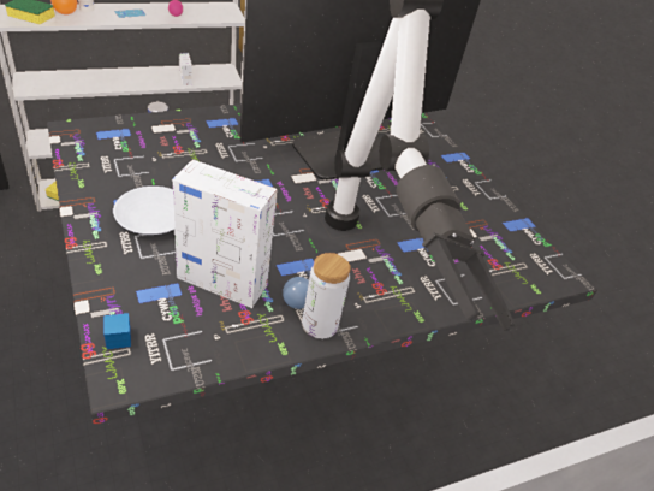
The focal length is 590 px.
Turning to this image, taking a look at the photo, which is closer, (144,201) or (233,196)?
(233,196)

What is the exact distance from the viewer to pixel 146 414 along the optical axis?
5.002 feet

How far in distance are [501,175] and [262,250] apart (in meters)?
1.87

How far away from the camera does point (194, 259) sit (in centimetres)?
101.9

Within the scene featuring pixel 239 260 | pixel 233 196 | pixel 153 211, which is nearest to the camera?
pixel 233 196

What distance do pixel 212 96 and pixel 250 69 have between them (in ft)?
5.55

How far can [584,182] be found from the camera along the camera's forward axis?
2663 mm

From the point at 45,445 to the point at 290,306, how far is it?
2.739ft

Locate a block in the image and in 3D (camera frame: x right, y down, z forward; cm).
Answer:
(117,331), at (-33.1, 13.5, 91.5)

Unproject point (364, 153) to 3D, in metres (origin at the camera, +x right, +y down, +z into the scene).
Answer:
(0.068, -0.169, 1.106)

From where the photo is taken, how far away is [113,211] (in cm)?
113.7

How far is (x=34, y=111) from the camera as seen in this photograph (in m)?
2.49

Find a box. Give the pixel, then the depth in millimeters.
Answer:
(223, 231), 952 millimeters

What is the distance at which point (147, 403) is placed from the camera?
34.70 inches

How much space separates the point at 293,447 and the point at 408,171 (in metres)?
0.94

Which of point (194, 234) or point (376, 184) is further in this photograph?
point (376, 184)

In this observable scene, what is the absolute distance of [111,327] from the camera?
918 mm

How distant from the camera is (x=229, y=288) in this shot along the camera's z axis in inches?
40.63

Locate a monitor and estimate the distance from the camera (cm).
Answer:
(337, 54), 124.4 cm

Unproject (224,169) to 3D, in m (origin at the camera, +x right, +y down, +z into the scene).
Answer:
(-0.234, -0.172, 1.335)

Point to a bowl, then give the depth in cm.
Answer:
(147,211), 118.7 cm
